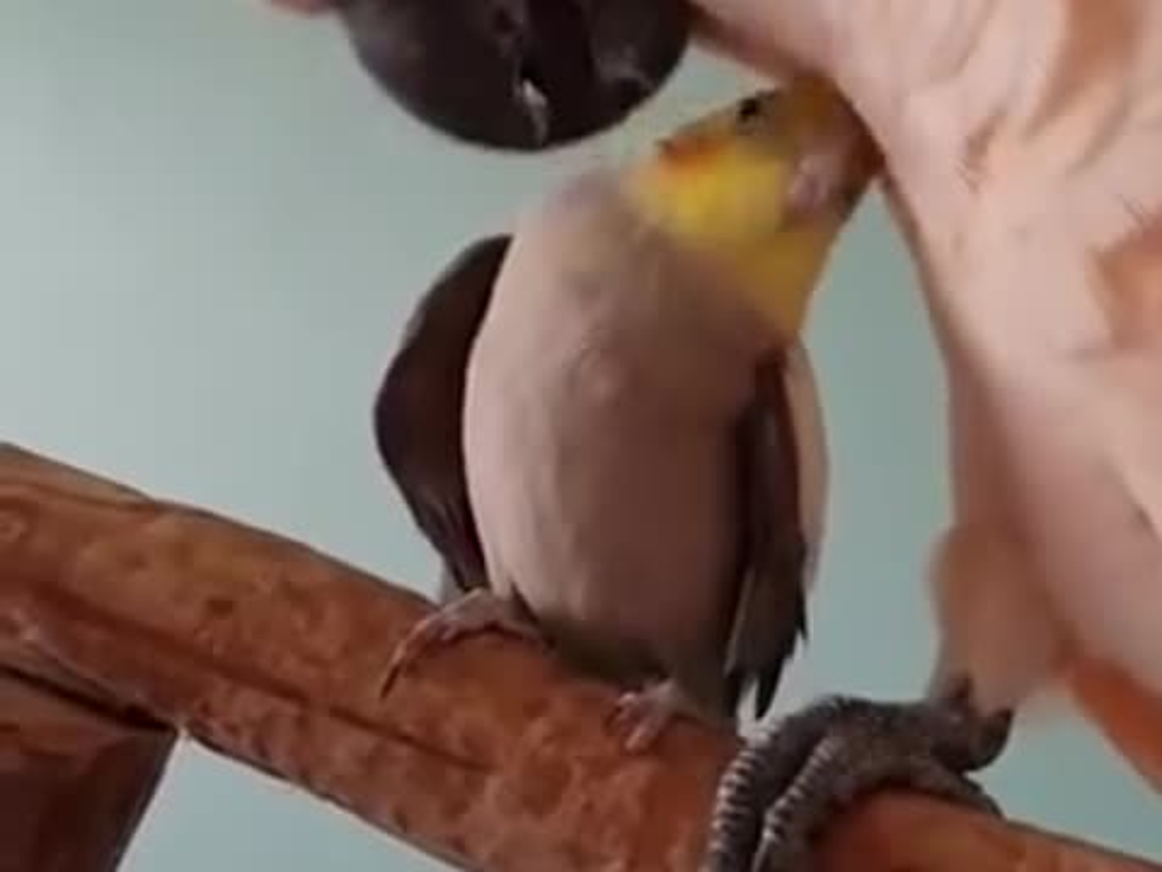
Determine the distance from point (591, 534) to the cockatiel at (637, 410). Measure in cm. 3cm
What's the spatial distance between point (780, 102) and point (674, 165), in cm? 3cm
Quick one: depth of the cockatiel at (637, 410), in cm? 128cm
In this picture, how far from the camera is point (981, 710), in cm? 130cm
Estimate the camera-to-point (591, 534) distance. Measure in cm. 129cm
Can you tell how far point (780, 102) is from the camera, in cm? 129cm
